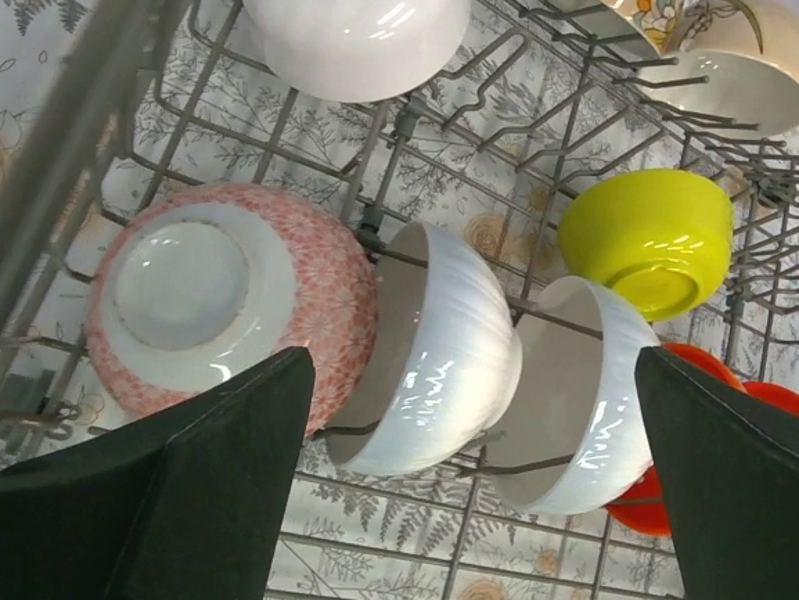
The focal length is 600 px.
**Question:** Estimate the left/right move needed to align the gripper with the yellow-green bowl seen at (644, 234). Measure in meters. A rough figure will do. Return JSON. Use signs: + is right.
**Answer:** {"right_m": 0.09}

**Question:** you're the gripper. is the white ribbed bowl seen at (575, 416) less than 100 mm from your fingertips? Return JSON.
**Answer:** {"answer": false}

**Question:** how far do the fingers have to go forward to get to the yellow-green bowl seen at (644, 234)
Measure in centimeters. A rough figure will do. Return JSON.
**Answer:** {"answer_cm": 16}

